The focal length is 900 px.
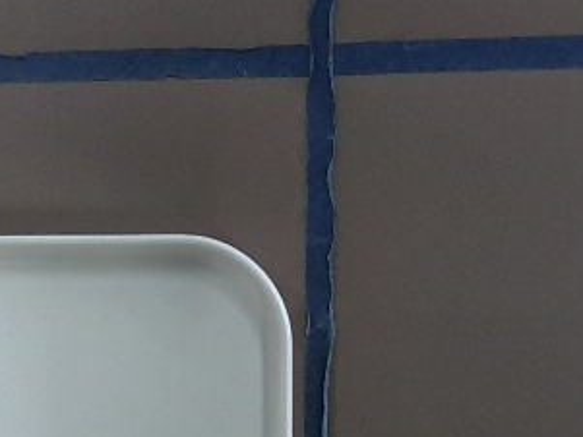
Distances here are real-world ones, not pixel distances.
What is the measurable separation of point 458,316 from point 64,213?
0.437 ft

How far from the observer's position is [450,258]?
0.288 meters

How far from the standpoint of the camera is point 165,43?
29.6cm

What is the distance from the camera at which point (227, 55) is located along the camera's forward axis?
0.965ft

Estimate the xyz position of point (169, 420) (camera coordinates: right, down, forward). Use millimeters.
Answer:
(-41, 68, 295)

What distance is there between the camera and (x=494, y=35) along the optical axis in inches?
11.29

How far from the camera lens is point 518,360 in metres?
0.287

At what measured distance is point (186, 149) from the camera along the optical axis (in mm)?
295

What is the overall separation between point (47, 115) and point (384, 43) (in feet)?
0.368

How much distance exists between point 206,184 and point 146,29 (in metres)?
0.054

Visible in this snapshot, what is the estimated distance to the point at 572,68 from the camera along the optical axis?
28.5cm

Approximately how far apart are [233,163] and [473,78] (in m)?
0.079

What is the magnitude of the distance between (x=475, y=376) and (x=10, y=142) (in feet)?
0.562

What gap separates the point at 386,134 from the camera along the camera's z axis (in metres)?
0.290

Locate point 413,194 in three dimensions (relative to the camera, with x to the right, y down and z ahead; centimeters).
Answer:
(3.8, -0.7, 28.9)

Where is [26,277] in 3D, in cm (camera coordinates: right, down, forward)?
(-9.0, 2.0, 29.9)

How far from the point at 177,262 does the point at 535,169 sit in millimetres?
116

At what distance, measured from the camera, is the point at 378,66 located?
0.951ft
